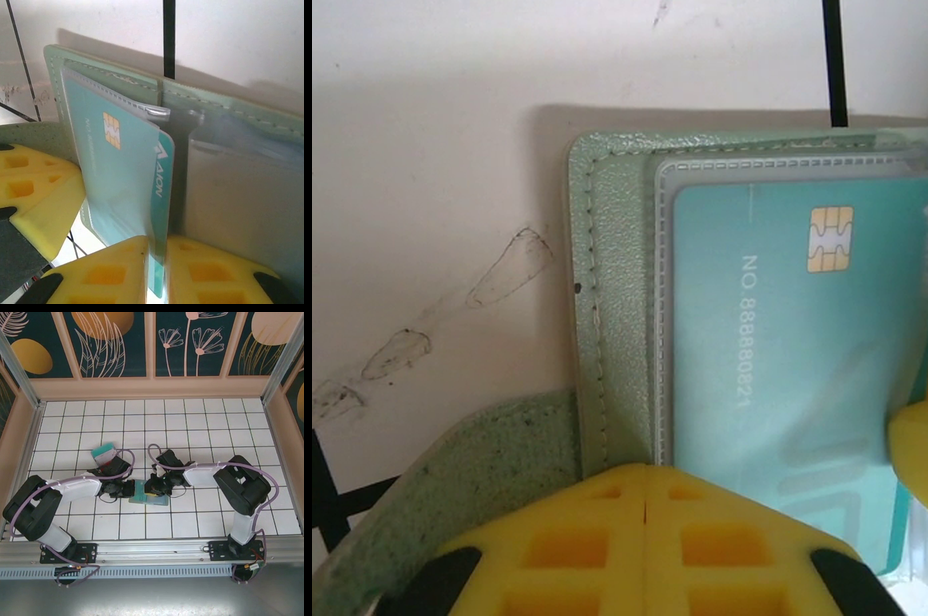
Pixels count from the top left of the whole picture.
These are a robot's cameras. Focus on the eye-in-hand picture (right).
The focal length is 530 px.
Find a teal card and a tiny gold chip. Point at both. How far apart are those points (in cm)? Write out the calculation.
Teal card: at (788, 376), depth ≈ 9.3 cm
Tiny gold chip: at (829, 238), depth ≈ 8.9 cm
Gap in the image plane ≈ 2.5 cm
Depth gap = 9.3 − 8.9 = 0.4 cm
Total distance = √(gap in the image plane² + depth gap²) = √(2.5² + 0.4²) = 2.5 cm
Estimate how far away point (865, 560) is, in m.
0.111
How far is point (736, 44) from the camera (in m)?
0.088
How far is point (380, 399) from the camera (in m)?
0.078
